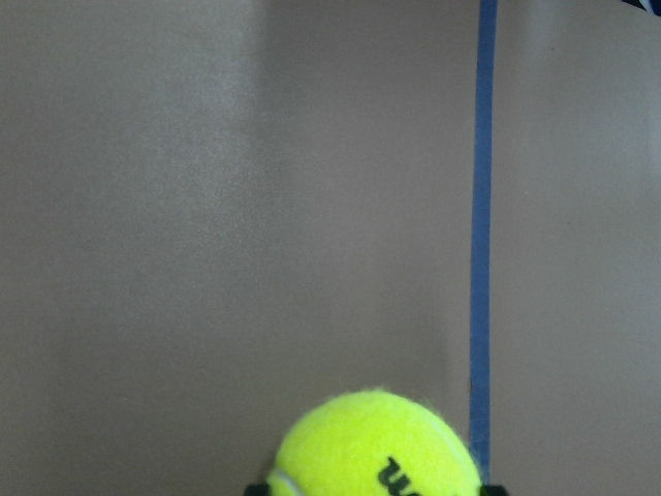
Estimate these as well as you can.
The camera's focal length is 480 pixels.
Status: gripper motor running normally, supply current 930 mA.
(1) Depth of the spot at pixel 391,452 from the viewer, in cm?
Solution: 13.4
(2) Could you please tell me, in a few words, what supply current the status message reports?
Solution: 930 mA
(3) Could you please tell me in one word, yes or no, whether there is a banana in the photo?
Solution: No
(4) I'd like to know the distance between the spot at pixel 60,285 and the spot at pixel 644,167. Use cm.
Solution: 30.2
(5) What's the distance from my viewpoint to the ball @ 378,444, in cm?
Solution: 13.6
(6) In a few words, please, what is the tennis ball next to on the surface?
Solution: A long blue stripe
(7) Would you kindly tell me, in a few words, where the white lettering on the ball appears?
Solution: The lettering is black, not white.
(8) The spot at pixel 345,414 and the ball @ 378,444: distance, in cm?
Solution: 1.4
